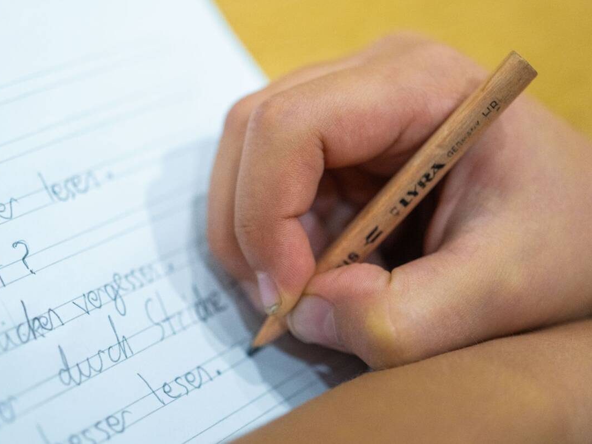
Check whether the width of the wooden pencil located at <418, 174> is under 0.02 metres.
Yes
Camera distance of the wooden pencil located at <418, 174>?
Around 0.158 metres
